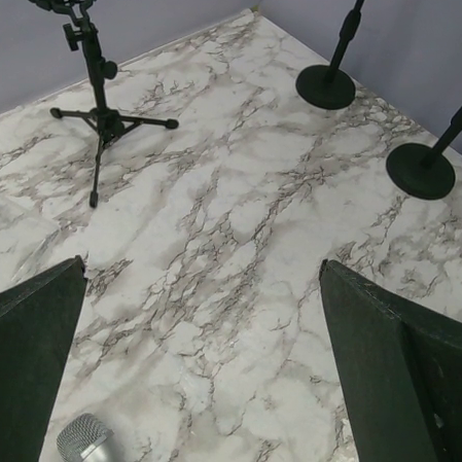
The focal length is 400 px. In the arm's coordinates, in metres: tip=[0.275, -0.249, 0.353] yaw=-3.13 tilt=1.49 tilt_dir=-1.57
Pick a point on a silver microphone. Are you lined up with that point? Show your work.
Silver microphone: at (84, 440)
Going straight down, the gripper lands at: (179, 422)
Gap right in the image ≈ -0.085 m
Gap up in the image ≈ -0.024 m
Image right, in the arm's axes = (cos(yaw), sin(yaw)) = (cos(-3.13), sin(-3.13)) = (-1.000, -0.012)
Image up, in the arm's axes = (-sin(yaw), cos(yaw)) = (0.012, -1.000)
Move = gap right × image right + gap up × image up = -0.085 × (-1.000, -0.012) + (-0.024) × (0.012, -1.000) = (0.085, 0.025) m
Goal = tip + move = (0.275, -0.249) + (0.085, 0.025) = (0.360, -0.224) m
Length of the move = √(0.085² + 0.025²) = 0.089 m
Lined up (within 0.02 m)? 0.089 ≥ 0.02, so no
